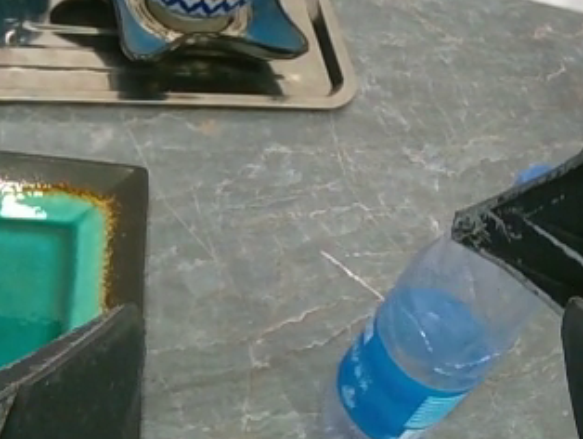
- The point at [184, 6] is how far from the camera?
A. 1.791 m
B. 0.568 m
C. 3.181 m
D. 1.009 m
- B. 0.568 m
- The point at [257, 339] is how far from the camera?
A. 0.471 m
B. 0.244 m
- A. 0.471 m
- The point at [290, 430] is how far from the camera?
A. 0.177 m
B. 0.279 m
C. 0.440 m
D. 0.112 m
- C. 0.440 m
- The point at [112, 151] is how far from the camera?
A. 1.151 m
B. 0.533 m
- B. 0.533 m
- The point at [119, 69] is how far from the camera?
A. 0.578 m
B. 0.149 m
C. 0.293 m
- A. 0.578 m
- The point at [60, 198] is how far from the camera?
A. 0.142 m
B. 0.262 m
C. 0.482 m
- C. 0.482 m
